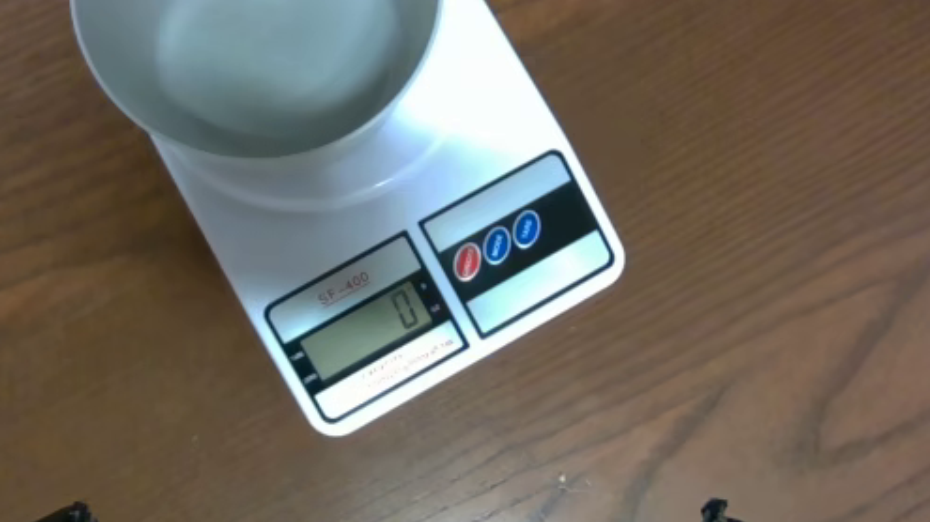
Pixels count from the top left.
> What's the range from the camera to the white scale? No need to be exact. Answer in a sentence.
The white scale is at a depth of 10 inches.
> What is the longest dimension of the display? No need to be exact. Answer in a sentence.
In real life, the display is about 2 inches long.
